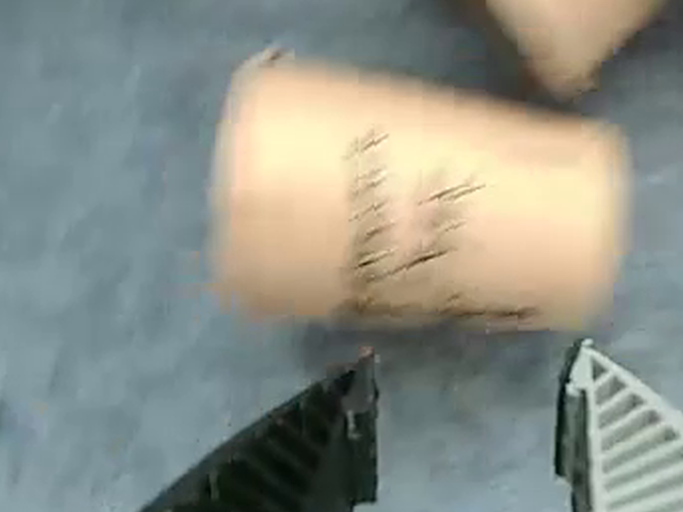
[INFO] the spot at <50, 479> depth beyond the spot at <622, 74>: 0.060 m
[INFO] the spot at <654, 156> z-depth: 0.241 m
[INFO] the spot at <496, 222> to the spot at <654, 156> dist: 0.077 m
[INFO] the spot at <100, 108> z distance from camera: 0.279 m
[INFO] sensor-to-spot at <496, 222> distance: 0.189 m
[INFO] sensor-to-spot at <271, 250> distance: 0.190 m
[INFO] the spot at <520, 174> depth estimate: 0.190 m
